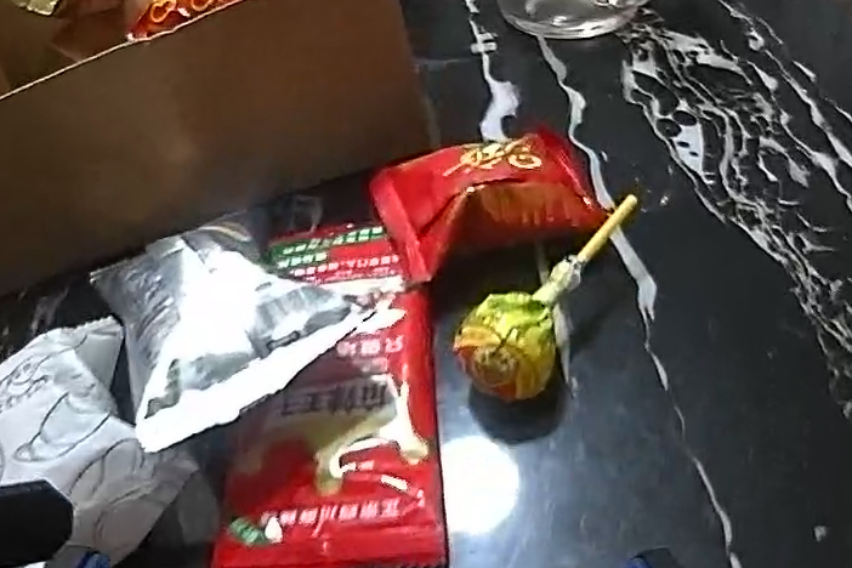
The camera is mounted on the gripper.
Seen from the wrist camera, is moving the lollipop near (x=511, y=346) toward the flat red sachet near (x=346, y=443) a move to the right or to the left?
left
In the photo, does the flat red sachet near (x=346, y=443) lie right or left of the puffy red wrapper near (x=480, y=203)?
left
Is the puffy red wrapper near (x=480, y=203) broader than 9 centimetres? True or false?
false
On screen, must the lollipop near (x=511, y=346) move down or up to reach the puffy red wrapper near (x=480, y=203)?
up
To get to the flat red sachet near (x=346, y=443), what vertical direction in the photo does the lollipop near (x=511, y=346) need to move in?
down
